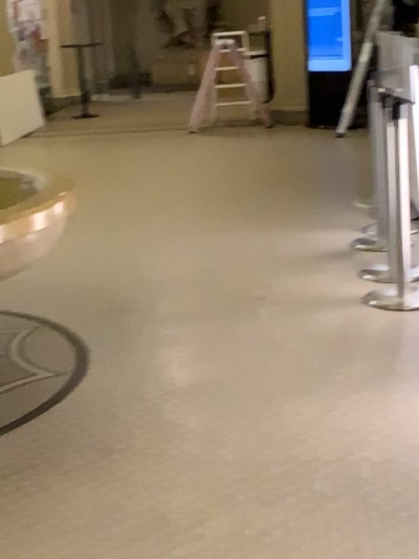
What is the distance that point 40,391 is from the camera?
4.03 metres

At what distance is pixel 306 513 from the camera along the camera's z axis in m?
3.06

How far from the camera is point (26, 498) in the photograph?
3198 millimetres

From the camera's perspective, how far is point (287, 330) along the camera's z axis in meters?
4.62

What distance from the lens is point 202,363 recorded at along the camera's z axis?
168 inches

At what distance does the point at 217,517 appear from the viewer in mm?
3053

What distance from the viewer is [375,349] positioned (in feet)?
14.2
